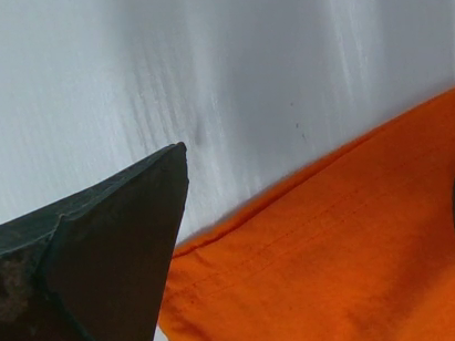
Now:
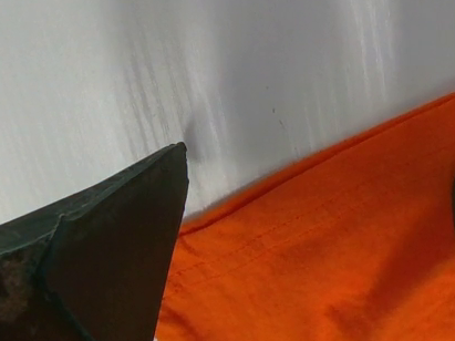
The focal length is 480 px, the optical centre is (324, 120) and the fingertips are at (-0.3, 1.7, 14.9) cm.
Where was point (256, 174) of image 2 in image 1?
[263, 184]
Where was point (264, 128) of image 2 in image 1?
[268, 134]
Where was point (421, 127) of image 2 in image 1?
[414, 128]
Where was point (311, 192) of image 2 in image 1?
[314, 198]
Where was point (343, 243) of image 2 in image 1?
[350, 245]
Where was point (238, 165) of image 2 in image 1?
[246, 174]
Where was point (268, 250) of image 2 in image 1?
[278, 258]
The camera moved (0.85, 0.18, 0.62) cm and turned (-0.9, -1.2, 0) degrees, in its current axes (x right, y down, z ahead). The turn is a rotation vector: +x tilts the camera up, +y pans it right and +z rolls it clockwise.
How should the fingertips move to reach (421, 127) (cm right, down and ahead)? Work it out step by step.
Same point in image 1: (414, 128)
Lens distortion: small
Without the rotation = (414, 128) rotated by (0.9, 1.2, 0) degrees = (424, 120)
Parallax in y = 120 - 127 = -7 px, too small to triangulate
Depth: about 14.6 cm
Right of the camera = (x - centre x) * depth / focal length = (421 - 324) * 14.6 / 480 = 3.0 cm
Down from the camera = (y - centre y) * depth / focal length = (127 - 120) * 14.6 / 480 = 0.2 cm
From the fingertips = (right, down, depth) - fingertips = (3.0, 0.2, 14.6) - (-0.3, 1.7, 14.9) = (3.3, -1.5, -0.3) cm
If I closed now, would that point be between the fingertips? maybe
